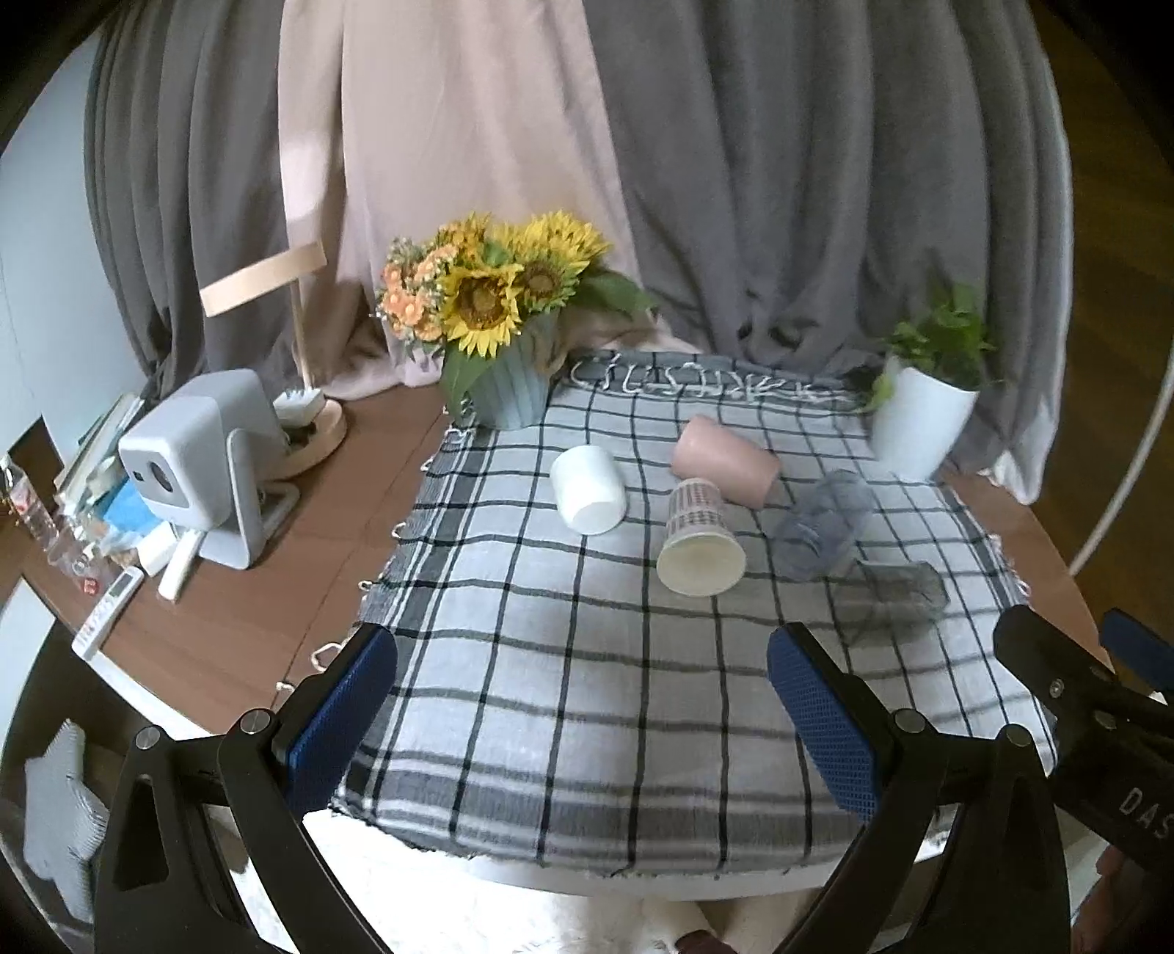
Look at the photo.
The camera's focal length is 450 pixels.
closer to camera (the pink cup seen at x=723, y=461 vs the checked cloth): The checked cloth.
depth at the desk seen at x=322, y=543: 43.3 cm.
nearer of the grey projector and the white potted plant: The grey projector.
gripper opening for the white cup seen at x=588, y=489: 6.4 cm.
